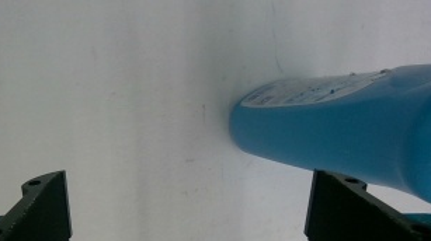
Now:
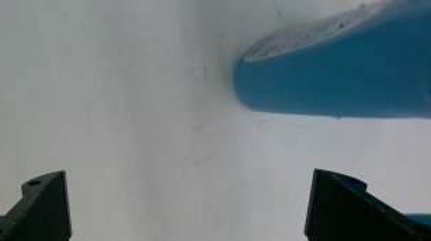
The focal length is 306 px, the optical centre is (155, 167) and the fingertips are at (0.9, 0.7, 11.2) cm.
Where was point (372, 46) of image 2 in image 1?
[357, 118]
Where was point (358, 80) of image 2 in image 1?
[342, 144]
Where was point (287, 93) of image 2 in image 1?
[277, 142]
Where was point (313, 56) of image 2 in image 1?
[304, 115]
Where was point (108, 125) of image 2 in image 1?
[105, 146]
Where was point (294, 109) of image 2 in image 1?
[281, 158]
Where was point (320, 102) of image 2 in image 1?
[306, 157]
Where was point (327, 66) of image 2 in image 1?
[316, 127]
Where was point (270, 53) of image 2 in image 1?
[266, 103]
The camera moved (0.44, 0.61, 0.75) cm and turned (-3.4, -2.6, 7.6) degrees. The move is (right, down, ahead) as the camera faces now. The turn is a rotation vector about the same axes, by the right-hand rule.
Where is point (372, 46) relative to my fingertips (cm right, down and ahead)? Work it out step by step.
In image 1: (357, 118)
Lens distortion: small
Without the rotation = (357, 118) rotated by (3.4, 2.6, -7.6) degrees = (371, 69)
Shift in y = 69 − 46 = 23 px
Pixels from centre = 69 − 167 = -98 px
Depth = (focal length × move down − pixels from centre × move ahead) ÷ shift = (306 × 0.61 − (-98) × 0.75) ÷ 23 = (186.66 − (-73.5)) ÷ 23 = 260.16 ÷ 23 = 11.3 cm
Right of the camera = (x − centre x) × depth ÷ focal length = (372 − 155) × 11.3 ÷ 306 = 8.0 cm
Down from the camera = (y − centre y) × depth ÷ focal length = (46 − 167) × 11.3 ÷ 306 = -4.5 cm
From the fingertips = (right, down, depth) − fingertips = (8.0, -4.5, 11.3) − (0.9, 0.7, 11.2) = (7.1, -5.2, 0.1) cm
Would closing now pinch that exact spot? no
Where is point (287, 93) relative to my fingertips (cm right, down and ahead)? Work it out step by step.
In image 1: (277, 142)
Lens distortion: small
Without the rotation = (277, 142) rotated by (3.4, 2.6, -7.6) degrees = (289, 106)
Shift in y = 106 − 93 = 13 px
Pixels from centre = 106 − 167 = -61 px
Depth = (focal length × move down − pixels from centre × move ahead) ÷ shift = (306 × 0.61 − (-61) × 0.75) ÷ 13 = (186.66 − (-45.75)) ÷ 13 = 232.41 ÷ 13 = 17.9 cm
Right of the camera = (x − centre x) × depth ÷ focal length = (287 − 155) × 17.9 ÷ 306 = 7.7 cm
Down from the camera = (y − centre y) × depth ÷ focal length = (93 − 167) × 17.9 ÷ 306 = -4.3 cm
From the fingertips = (right, down, depth) − fingertips = (7.7, -4.3, 17.9) − (0.9, 0.7, 11.2) = (6.8, -5.0, 6.7) cm
Would closing now pinch that exact spot? no
